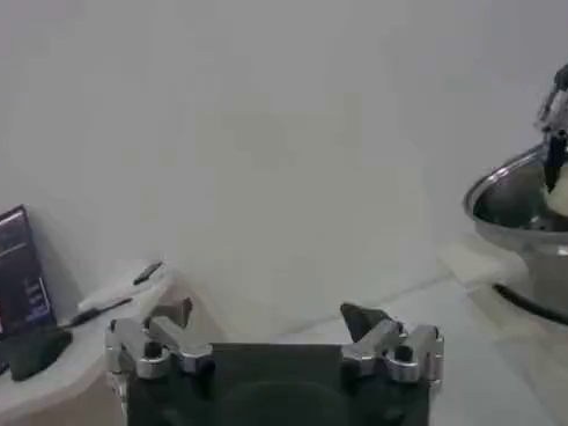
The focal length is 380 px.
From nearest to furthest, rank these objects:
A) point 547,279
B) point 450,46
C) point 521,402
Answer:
point 547,279
point 521,402
point 450,46

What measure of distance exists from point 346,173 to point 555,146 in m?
0.337

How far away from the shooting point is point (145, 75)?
698 millimetres

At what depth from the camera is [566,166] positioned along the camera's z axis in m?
0.423

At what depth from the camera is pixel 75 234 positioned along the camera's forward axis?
77.2 centimetres

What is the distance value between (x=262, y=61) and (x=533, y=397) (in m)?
0.600

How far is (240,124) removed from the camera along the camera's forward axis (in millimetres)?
698

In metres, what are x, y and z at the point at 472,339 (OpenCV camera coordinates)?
(0.249, 0.168, 0.524)

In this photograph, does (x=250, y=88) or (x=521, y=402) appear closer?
(x=521, y=402)

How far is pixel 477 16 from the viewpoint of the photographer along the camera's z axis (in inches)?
24.07

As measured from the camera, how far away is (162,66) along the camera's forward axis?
0.691 metres

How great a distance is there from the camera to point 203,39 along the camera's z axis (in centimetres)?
67.4

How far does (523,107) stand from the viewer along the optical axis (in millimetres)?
632

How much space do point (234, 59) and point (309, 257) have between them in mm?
386

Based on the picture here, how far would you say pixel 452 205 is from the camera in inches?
27.02

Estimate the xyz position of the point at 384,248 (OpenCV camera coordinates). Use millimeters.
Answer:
(182, 65, 714)

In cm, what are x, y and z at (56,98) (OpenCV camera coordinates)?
(-45.5, -22.8, 72.6)

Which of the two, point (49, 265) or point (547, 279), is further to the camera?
point (49, 265)

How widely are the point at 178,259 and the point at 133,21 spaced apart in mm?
458

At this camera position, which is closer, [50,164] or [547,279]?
[547,279]

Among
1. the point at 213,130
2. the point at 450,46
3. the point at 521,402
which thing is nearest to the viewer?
the point at 521,402

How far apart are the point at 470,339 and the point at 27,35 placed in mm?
927

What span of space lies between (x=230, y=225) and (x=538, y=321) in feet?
1.733
